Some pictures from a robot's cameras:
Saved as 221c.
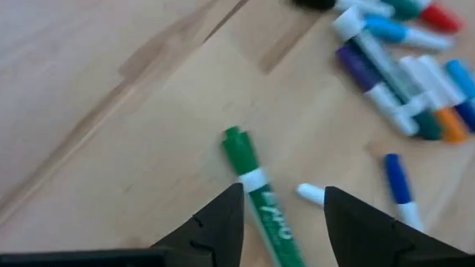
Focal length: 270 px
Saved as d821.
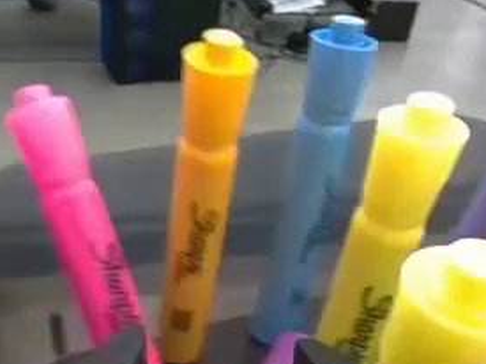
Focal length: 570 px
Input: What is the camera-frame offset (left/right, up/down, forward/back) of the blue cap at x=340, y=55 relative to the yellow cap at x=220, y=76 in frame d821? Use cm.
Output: right: 3.3 centimetres / up: 0.9 centimetres / forward: 1.0 centimetres
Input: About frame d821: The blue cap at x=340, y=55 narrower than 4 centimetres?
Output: yes
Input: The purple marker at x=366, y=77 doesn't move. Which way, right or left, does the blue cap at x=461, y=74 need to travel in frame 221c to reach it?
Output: left
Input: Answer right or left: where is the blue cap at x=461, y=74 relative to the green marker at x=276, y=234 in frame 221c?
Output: right
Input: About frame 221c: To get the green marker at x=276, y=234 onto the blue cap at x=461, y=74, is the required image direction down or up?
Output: up
